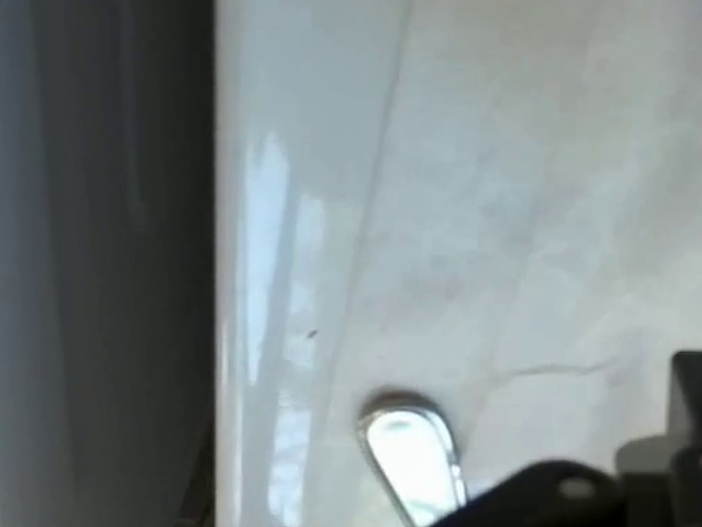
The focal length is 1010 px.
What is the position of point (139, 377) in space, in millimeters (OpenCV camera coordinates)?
(-89, 50, 456)

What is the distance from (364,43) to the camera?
0.17m

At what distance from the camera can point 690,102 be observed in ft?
0.56

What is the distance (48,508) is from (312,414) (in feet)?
0.55

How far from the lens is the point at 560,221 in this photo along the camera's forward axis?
185mm

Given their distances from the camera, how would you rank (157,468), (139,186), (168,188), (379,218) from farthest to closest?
(157,468) → (168,188) → (139,186) → (379,218)

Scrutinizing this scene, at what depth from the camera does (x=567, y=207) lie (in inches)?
7.24

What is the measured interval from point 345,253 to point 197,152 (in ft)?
1.05

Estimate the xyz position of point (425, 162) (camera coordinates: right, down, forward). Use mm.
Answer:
(14, -18, 182)

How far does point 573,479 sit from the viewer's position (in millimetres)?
116

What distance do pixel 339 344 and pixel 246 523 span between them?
0.06 meters

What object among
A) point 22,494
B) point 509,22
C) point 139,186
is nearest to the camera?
point 509,22

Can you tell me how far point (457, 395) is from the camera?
8.24 inches

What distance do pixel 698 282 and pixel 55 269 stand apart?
203 mm

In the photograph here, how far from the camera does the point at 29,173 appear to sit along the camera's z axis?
0.29 meters

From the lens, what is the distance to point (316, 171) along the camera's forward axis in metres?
0.18

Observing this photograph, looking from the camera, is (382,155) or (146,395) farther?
(146,395)

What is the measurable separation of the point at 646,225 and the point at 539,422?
5.2cm

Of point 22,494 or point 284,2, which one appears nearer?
point 284,2

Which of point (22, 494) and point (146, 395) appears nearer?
point (22, 494)

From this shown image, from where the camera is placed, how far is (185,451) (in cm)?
59.3

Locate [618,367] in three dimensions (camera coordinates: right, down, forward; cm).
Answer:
(5.5, 2.1, 20.1)
